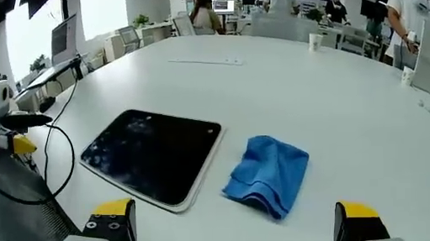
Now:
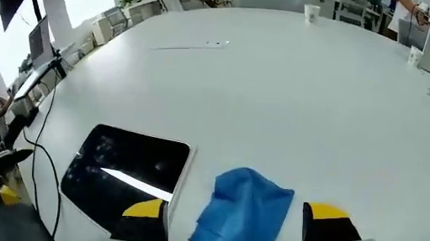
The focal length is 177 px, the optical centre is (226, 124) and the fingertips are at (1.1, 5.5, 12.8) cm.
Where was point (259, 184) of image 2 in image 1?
[281, 148]
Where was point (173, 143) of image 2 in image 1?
[205, 123]
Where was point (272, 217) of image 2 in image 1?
[294, 171]
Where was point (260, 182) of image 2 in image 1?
[282, 147]
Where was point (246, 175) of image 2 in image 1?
[271, 140]
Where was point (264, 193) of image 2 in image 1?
[286, 154]
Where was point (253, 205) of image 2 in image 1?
[278, 163]
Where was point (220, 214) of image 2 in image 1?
[251, 169]
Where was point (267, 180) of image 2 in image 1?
[287, 144]
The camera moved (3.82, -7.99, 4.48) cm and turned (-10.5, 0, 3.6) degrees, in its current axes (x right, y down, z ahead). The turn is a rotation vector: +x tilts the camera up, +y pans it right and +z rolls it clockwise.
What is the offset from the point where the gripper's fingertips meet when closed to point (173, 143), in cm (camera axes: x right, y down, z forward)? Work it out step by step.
In image 1: (205, 123)
Lens distortion: small
With the camera's turn undone = (205, 123) rotated by (10.5, 0, -3.6) degrees = (204, 92)
Disparity in y = 92 − 143 = -51 px
Pixels from centre = 92 − 124 = -32 px
Depth = (focal length × move down − pixels from centre × move ahead) / disparity = (177 × (-7.99) − (-32) × 4.48) / (-51) = (-1414.23 − (-143.36)) / (-51) = -1270.87 / (-51) = 24.9 cm
Right of the camera ≈ -7.7 cm
Down from the camera ≈ 2.8 cm
From the fingertips = (right, down, depth) − fingertips = (-7.7, 2.8, 24.9) − (1.1, 5.5, 12.8) = (-8.8, -2.7, 12.1) cm
Between the fingers? no
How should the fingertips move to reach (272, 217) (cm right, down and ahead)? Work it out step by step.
In image 1: (294, 171)
Lens distortion: too large to triangulate
Depth by eye ≈ 15.9 cm
Right of the camera ≈ 4.7 cm
Down from the camera ≈ 9.5 cm
From the fingertips = (right, down, depth) − fingertips = (4.7, 9.5, 15.9) − (1.1, 5.5, 12.8) = (3.6, 4.0, 3.1) cm
Between the fingers? no
